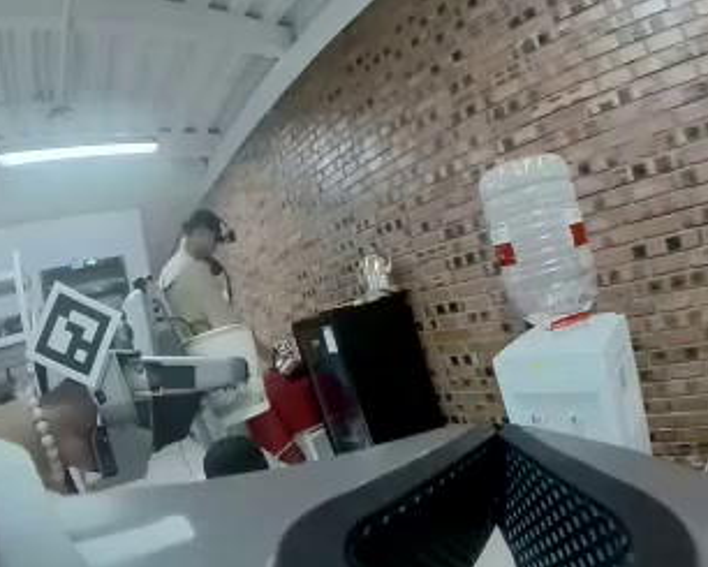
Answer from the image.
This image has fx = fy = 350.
pixel 188,183 camera distance = 3.95 meters
pixel 345,285 camera distance = 2.02 meters
pixel 625,144 camera distance = 0.76 meters
pixel 655,135 camera distance = 0.68 meters
pixel 371,190 camera distance = 1.70 meters
pixel 267,72 camera distance = 2.70 meters
depth of pixel 584,75 = 0.81 meters
